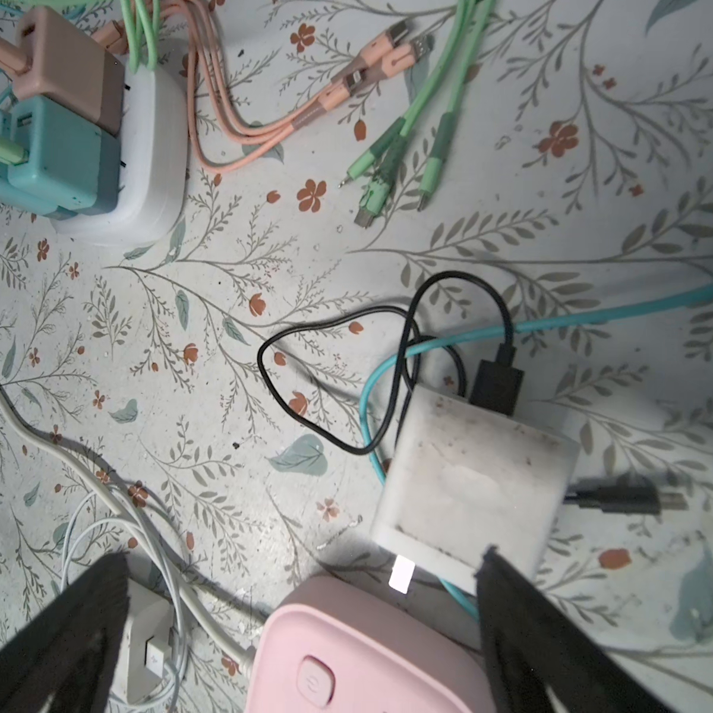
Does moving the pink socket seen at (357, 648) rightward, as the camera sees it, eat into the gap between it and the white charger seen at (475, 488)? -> yes
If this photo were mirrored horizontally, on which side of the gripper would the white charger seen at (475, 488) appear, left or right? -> left
